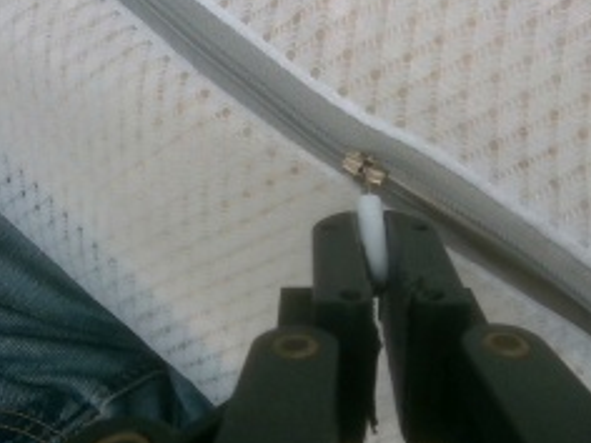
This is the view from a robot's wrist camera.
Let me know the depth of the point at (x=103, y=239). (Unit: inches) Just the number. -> 7.1
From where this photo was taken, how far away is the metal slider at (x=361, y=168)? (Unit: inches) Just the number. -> 5.4
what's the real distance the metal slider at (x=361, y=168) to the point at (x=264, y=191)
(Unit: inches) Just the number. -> 1.3
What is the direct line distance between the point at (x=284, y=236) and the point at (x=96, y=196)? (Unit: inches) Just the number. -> 2.5
